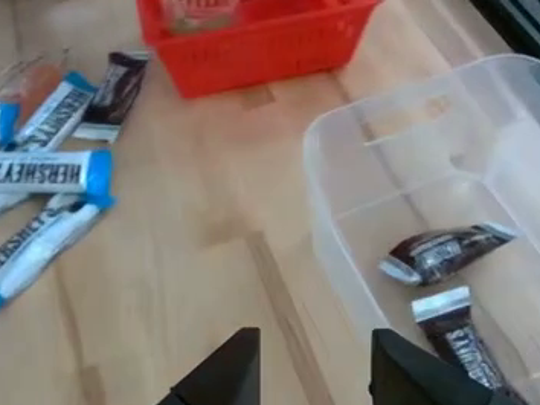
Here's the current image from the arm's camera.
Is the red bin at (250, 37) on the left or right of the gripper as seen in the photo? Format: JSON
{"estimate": "left"}
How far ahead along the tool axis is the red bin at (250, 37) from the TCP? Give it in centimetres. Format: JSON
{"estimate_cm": 24.5}
